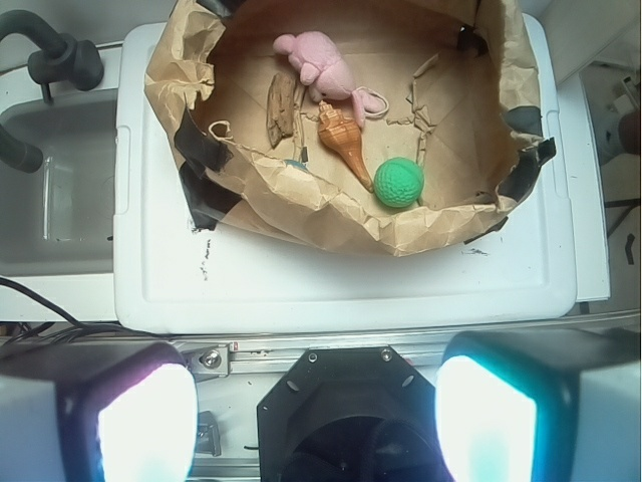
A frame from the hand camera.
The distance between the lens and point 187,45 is 21 centimetres.
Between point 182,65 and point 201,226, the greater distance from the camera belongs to point 201,226.
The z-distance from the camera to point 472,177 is 28 centimetres.
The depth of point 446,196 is 29 centimetres.
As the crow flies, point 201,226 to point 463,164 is 24 centimetres.
